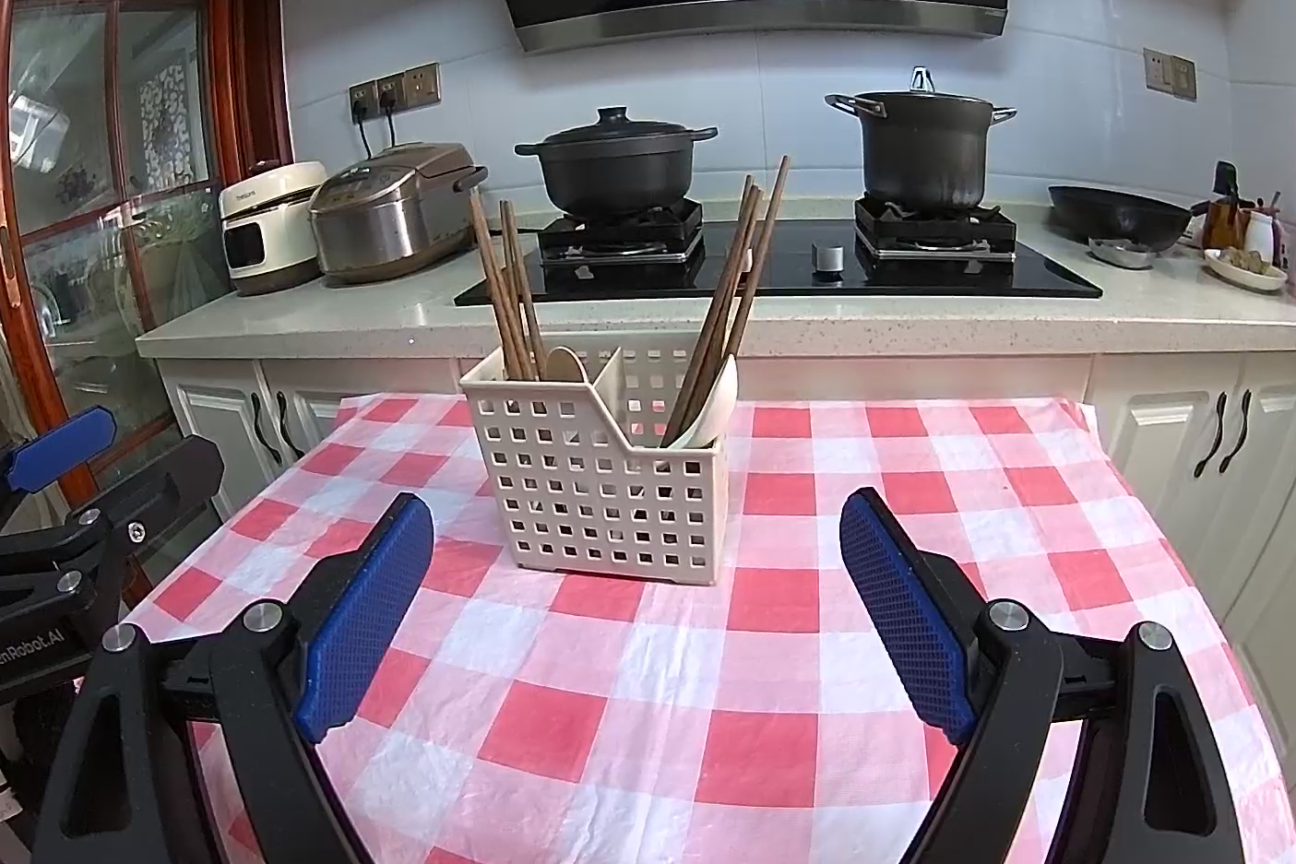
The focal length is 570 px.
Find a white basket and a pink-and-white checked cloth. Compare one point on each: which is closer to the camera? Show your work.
White basket: pixel (586, 491), depth ≈ 33.6 cm
Pink-and-white checked cloth: pixel (580, 758), depth ≈ 23.2 cm
Depths: 23.2 < 33.6
Answer: pink-and-white checked cloth
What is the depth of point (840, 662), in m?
0.27
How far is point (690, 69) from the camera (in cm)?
100.3
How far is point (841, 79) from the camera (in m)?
0.95
